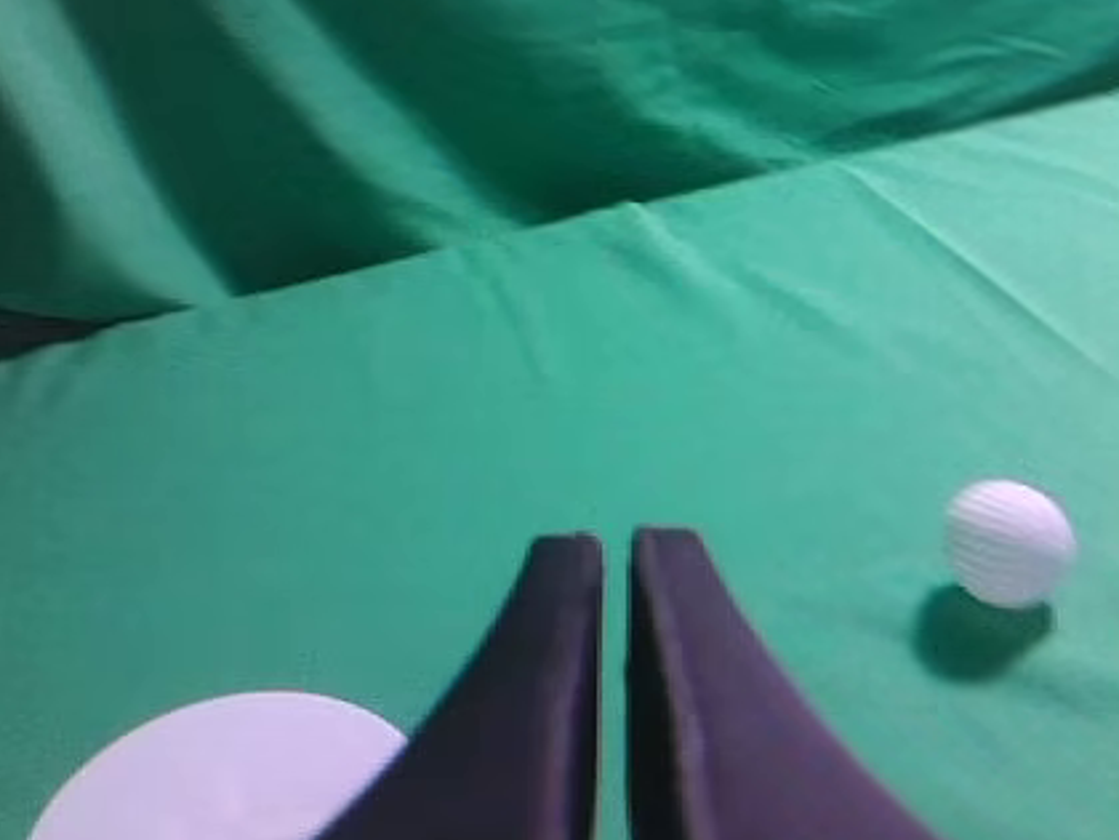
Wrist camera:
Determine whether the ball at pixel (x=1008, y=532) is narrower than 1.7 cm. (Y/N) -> N
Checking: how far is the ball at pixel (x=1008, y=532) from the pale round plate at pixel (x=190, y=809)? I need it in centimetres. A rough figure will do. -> 26
